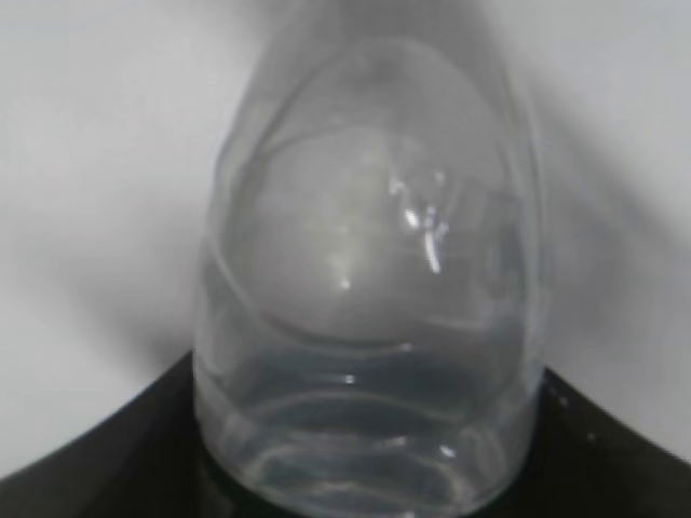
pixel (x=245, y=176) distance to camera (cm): 12
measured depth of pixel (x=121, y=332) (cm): 13
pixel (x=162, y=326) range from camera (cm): 13
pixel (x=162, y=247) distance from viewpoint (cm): 12
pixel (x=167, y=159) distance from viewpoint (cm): 12
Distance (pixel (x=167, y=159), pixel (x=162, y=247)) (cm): 2
